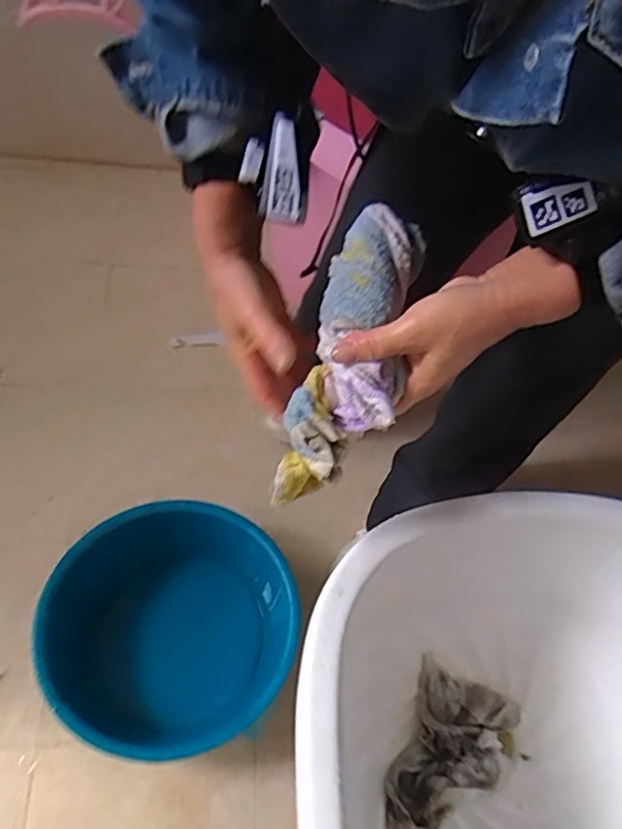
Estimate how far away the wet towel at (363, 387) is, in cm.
41.8
